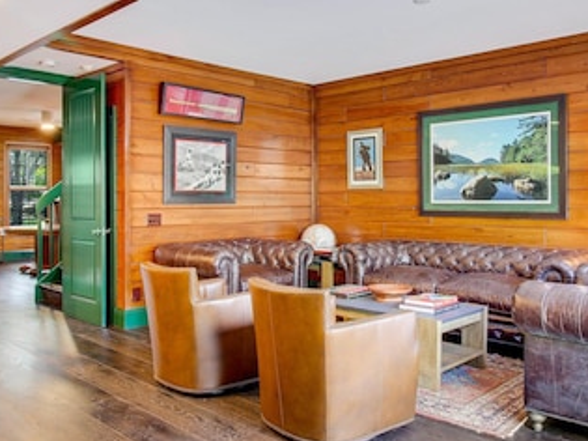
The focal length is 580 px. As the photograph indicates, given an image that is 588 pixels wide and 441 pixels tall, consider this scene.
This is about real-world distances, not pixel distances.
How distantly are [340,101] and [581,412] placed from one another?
4.82 m

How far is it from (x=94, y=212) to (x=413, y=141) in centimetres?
341

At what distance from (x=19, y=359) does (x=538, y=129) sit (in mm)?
4866

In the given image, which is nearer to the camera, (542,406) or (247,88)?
(542,406)

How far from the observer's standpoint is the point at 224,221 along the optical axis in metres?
6.27

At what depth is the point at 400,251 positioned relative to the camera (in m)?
5.92

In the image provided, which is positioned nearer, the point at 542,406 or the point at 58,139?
the point at 542,406

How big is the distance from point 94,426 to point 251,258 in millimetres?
2799

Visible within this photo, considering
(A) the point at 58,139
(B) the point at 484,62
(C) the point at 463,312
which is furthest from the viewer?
(A) the point at 58,139

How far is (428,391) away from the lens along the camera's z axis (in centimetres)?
367

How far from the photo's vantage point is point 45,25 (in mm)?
3780

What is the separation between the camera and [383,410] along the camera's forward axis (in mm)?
2974

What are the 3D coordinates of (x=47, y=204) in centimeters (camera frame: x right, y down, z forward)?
(-324, -21, 762)

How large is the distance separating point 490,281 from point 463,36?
7.07 ft

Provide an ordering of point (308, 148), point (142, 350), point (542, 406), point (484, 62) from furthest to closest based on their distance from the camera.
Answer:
point (308, 148) → point (484, 62) → point (142, 350) → point (542, 406)

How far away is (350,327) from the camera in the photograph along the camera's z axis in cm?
281

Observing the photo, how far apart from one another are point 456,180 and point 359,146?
4.30 feet

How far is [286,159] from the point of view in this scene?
6.97m

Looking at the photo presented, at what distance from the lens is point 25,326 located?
18.4ft

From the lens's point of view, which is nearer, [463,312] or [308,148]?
[463,312]

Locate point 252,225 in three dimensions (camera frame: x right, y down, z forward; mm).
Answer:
(-462, 51, 6551)

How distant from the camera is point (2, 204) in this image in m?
11.1

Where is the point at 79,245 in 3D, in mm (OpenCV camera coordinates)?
(-2185, 255, 5902)
